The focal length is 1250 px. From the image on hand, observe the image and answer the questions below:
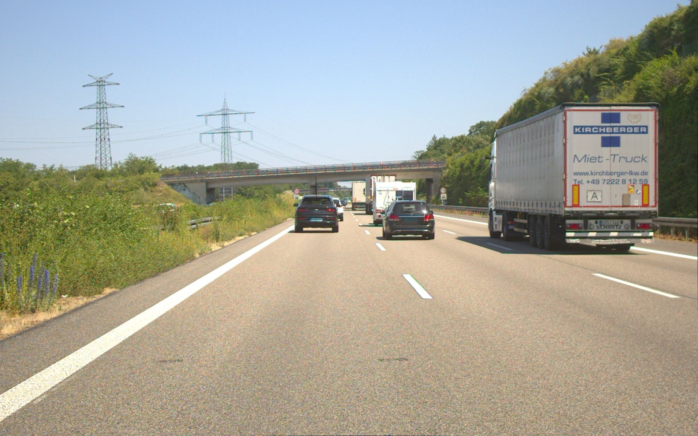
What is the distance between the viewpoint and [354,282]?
22.8 m

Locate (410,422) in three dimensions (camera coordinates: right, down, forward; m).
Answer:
(0.44, 1.44, 8.62)

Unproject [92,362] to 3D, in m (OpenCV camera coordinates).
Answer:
(-2.37, 1.38, 11.64)

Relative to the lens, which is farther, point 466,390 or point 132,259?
point 132,259

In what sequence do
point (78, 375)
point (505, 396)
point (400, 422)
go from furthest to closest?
point (78, 375)
point (505, 396)
point (400, 422)

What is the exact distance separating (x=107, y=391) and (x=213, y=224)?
3423 cm

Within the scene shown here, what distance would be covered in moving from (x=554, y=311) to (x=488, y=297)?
8.13ft

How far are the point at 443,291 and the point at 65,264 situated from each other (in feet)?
19.8

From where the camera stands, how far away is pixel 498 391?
9.95 m

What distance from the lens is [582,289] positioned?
2103cm

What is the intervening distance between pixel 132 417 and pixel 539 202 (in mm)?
31508

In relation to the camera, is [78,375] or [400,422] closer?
[400,422]

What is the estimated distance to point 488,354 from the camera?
40.4 ft

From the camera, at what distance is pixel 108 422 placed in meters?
8.53

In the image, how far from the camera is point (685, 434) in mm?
8078

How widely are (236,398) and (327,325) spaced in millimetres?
5636

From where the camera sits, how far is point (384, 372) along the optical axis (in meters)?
10.9

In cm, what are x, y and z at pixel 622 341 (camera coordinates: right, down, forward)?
(297, 137, 1339)

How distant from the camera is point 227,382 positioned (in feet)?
33.9

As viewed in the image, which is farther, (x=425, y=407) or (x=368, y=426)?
(x=425, y=407)

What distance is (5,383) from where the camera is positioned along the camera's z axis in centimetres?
1022

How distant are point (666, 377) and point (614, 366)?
770mm

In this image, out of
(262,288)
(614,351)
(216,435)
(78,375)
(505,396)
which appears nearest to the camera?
(216,435)
